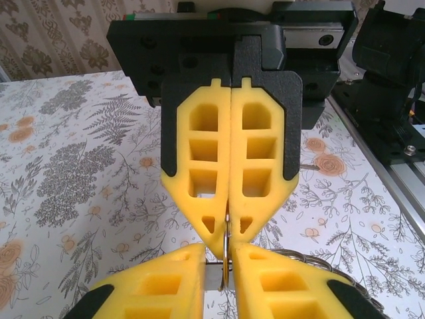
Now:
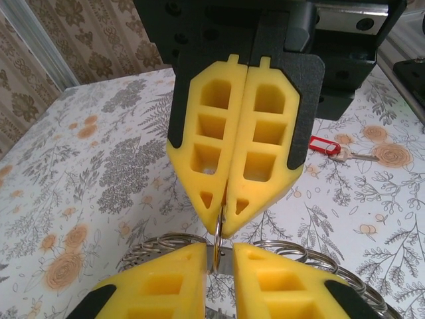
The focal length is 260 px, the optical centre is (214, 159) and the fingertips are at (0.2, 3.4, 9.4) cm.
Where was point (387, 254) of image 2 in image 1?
[328, 254]
